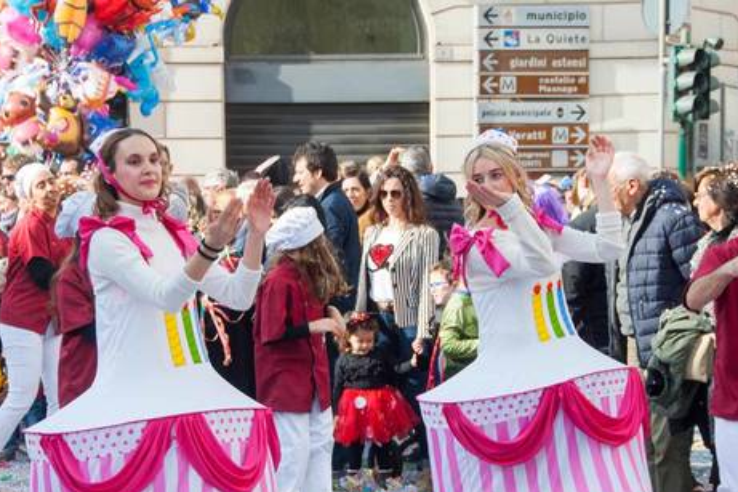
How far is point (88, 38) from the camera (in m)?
10.914
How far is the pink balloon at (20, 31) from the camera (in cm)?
1108.6
